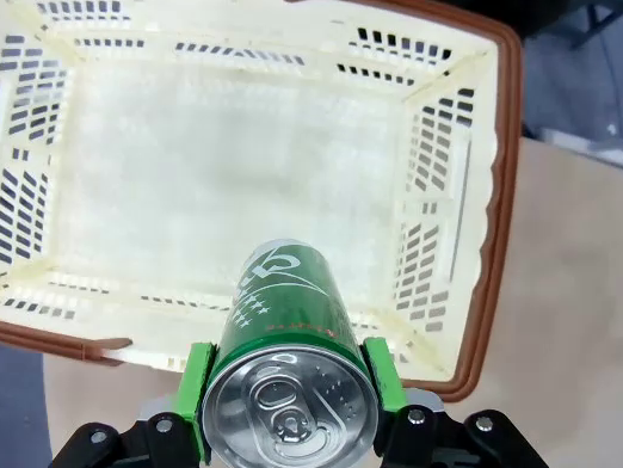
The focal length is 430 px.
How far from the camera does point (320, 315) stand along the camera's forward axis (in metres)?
0.132

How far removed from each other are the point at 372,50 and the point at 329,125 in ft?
0.406

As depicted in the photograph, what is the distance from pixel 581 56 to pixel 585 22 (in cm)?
14.8

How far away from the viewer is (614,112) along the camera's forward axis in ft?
4.678

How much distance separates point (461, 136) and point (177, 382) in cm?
37.4

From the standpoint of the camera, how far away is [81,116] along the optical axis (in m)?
0.406

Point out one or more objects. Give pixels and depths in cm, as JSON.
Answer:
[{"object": "can", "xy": [289, 334], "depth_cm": 11.6}]

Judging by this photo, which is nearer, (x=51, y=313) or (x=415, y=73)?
(x=51, y=313)

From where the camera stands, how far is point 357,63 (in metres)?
0.359

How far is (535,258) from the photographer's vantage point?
1.581ft

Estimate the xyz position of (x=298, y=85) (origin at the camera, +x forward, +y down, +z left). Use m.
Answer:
(0.432, -0.154, 0.012)

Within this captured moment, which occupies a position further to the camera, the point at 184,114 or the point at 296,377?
the point at 184,114

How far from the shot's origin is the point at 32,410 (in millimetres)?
1263

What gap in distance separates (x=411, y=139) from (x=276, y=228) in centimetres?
16.5

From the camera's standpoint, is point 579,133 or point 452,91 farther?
point 579,133

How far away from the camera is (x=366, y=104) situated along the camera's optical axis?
44.3cm

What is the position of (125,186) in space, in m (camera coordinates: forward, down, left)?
(0.418, -0.050, 0.191)

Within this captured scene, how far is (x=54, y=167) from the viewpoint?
0.389 metres
